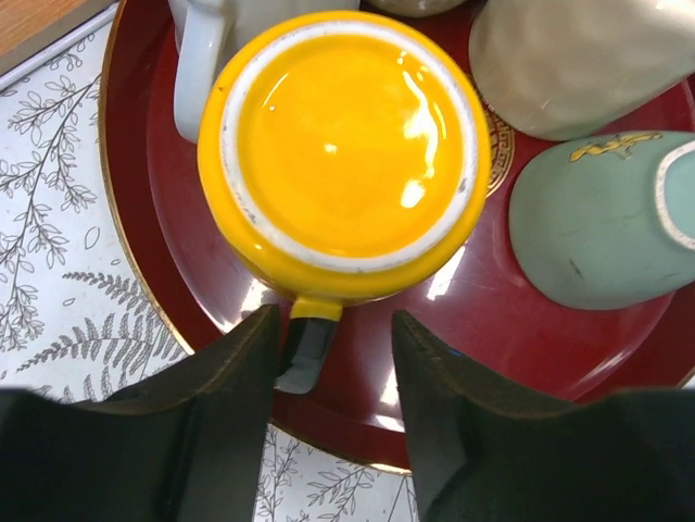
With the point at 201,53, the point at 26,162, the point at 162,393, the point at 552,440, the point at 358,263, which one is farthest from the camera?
the point at 26,162

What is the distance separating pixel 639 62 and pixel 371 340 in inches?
5.76

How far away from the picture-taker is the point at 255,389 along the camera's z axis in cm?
11.2

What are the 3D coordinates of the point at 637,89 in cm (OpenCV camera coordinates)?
(11.6, -6.8, 16.2)

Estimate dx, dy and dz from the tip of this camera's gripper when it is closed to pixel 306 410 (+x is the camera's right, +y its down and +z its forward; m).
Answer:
(-0.012, 0.043, 0.030)

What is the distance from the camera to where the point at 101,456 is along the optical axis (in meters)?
0.046

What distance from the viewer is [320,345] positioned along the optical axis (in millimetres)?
125

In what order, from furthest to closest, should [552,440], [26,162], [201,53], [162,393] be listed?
[26,162]
[201,53]
[162,393]
[552,440]

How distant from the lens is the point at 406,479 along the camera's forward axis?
194mm

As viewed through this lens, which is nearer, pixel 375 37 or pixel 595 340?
pixel 375 37

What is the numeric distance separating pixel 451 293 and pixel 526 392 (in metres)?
0.125

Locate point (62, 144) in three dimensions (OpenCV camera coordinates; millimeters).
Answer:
(-125, -55, 190)

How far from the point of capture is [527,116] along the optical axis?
0.654 feet

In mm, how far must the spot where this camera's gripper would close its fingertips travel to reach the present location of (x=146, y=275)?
76

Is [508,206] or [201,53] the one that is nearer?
[201,53]

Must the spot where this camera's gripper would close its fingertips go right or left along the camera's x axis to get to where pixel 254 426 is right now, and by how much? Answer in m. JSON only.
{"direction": "left", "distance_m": 0.021}

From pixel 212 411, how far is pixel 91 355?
5.47 inches

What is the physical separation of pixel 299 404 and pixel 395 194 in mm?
108

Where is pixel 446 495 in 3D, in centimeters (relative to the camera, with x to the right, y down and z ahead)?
(2.0, 4.2, 7.7)

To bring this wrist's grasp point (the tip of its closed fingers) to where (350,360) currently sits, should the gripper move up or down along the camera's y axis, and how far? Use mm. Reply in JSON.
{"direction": "down", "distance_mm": 25}

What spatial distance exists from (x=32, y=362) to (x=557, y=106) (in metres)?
0.253

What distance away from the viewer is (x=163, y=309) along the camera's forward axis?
16.3cm

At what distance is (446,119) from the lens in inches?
4.49

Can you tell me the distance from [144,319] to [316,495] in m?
0.109

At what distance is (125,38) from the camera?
0.174 m

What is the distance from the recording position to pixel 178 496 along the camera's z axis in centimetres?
6.5

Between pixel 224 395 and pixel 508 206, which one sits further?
pixel 508 206
